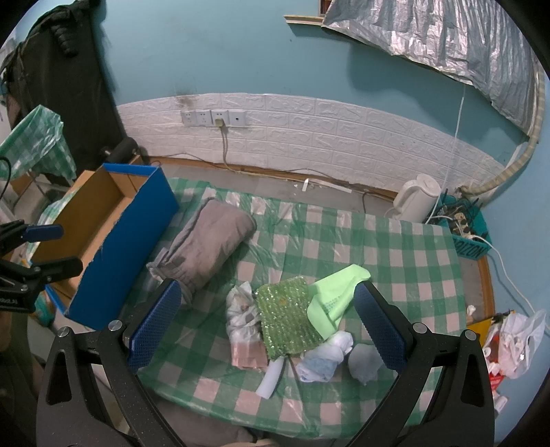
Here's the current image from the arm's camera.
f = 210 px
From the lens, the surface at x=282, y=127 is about 819 mm away.
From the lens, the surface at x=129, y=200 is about 463 mm away.
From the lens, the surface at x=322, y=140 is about 812 mm away.
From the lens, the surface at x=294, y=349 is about 242 mm away.
